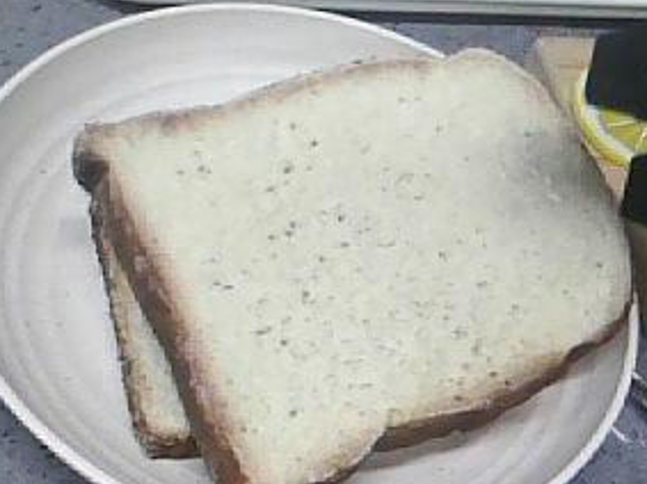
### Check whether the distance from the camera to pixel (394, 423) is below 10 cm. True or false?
False

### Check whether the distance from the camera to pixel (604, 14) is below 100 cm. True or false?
True

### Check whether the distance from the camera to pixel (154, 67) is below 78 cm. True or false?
True

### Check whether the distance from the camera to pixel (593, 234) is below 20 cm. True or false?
False

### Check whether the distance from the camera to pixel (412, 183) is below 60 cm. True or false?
True

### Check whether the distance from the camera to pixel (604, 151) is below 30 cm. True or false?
False

